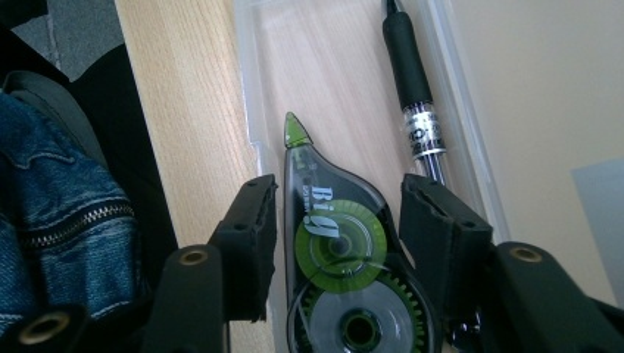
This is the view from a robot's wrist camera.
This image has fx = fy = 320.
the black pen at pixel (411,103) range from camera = 117 mm
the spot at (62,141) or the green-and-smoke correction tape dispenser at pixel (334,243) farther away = The spot at (62,141)
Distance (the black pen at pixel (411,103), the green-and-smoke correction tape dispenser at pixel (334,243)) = 62 mm
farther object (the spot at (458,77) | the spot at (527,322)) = The spot at (458,77)
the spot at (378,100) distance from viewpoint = 129 mm
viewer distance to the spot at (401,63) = 122 mm
